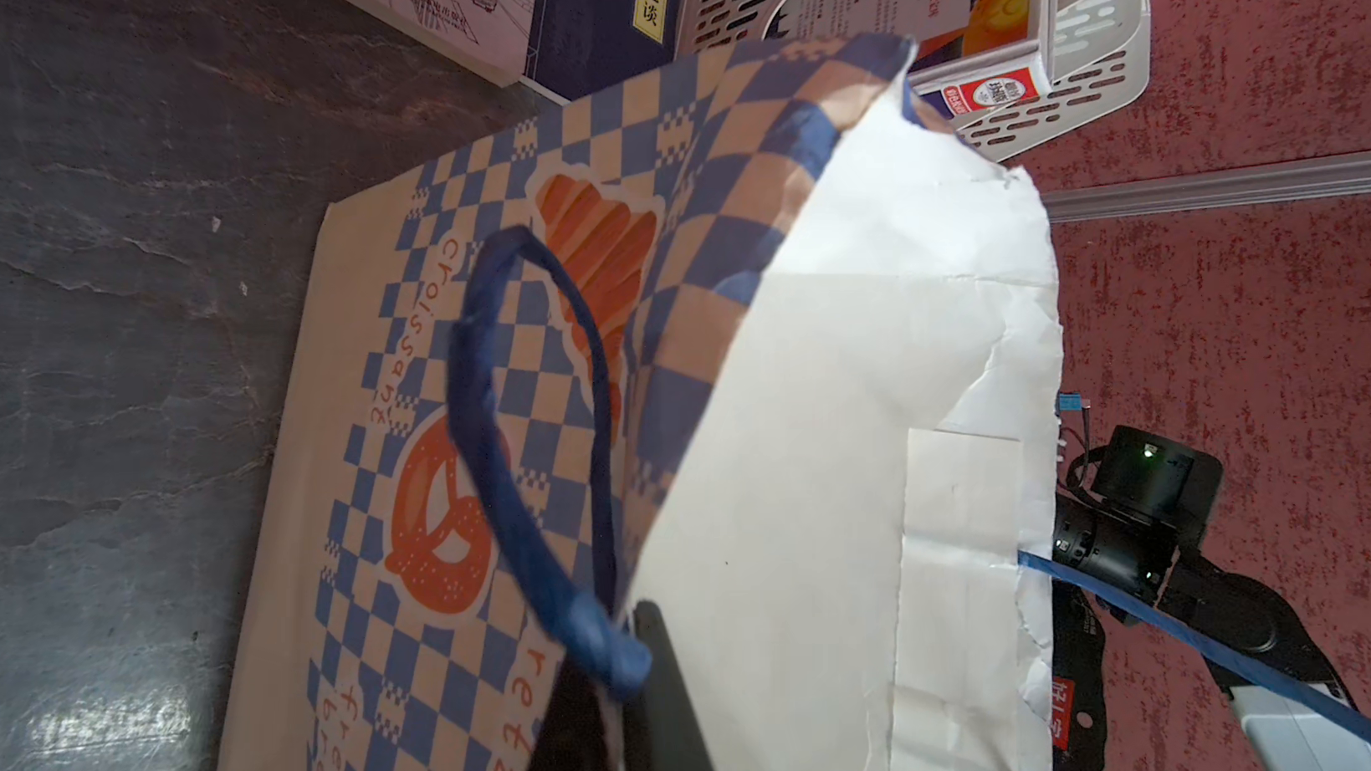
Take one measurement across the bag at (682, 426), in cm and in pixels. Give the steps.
Actual span ≈ 36.1 cm
Opposite edges: (282, 426), (1054, 426)
Span in the image = 1054 − 282 = 772 px
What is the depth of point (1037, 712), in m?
0.271
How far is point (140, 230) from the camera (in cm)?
23.4
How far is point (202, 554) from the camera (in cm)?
24.9
